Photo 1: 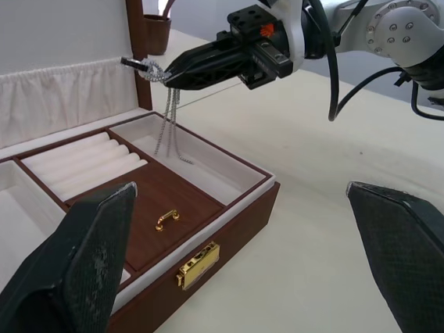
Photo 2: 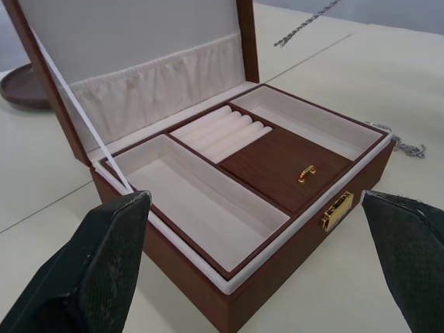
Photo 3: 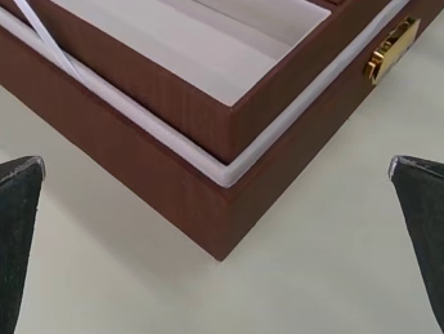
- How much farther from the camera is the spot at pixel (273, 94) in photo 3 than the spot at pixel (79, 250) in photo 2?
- 0.109 m
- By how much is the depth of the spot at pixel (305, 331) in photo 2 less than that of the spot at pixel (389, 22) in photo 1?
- 0.046 m
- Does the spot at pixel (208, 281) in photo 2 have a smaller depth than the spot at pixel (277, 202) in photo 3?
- Yep
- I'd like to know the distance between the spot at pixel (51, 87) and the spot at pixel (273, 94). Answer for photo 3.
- 0.102 m
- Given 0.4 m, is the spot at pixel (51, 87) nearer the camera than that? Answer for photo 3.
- Yep
